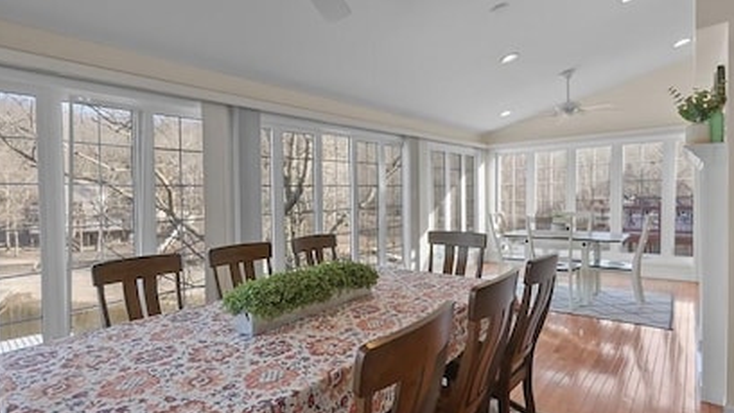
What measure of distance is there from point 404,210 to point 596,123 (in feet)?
11.6

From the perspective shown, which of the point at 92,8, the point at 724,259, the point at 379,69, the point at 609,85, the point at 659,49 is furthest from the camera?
the point at 609,85

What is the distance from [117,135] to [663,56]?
21.9ft

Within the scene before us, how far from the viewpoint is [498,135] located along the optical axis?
8.11 metres

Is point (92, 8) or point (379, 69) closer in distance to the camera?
point (92, 8)

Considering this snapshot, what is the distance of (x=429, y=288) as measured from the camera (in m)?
2.50

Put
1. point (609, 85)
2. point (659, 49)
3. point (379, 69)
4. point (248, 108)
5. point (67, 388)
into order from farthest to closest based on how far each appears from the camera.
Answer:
point (609, 85) > point (659, 49) > point (379, 69) > point (248, 108) > point (67, 388)

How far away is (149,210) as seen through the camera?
294 centimetres

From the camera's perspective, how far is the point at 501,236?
5986 mm

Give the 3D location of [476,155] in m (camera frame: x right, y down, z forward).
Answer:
(1.82, -0.90, 7.95)

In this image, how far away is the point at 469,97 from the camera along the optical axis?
5.75 m

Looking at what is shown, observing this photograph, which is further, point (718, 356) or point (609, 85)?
point (609, 85)

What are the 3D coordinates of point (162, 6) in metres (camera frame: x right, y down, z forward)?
(-1.21, -1.17, 2.41)

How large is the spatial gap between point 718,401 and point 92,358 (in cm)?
350

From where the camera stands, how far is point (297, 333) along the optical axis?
1672 millimetres

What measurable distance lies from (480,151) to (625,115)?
210cm

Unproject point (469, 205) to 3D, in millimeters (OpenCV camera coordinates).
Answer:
(1665, -17, 7774)

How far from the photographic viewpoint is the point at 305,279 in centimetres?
190

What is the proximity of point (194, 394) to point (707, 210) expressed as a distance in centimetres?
327

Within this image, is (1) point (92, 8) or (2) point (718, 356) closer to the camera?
(1) point (92, 8)

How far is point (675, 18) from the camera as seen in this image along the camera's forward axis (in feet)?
16.3

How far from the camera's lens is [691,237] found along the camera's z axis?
6.80 meters

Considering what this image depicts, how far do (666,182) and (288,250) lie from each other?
5770 millimetres
